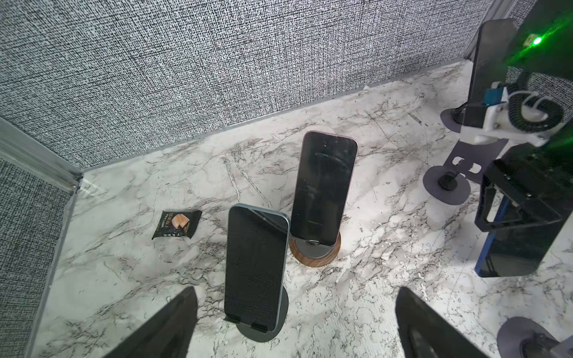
Query: Someone says the blue-edged phone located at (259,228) is farther from the camera than the black snack packet located at (178,223). Are they right?
Options: yes | no
Result: no
Query: To tow the dark round stand located at (446,184) further from the centre of the photo, which side of it should the rope be tied to, right or left?
Options: left | right
Result: right
Query: Turning the camera which way, left or right, would succeed in moving the black snack packet located at (178,223) toward the centre of the frame?
Options: right | left
Result: left
Query: If a ripple spread out evenly in all directions from the camera, which object would it pass second, the blue-edged phone or the black snack packet located at (178,223)?
Options: the blue-edged phone | the black snack packet
Result: the black snack packet
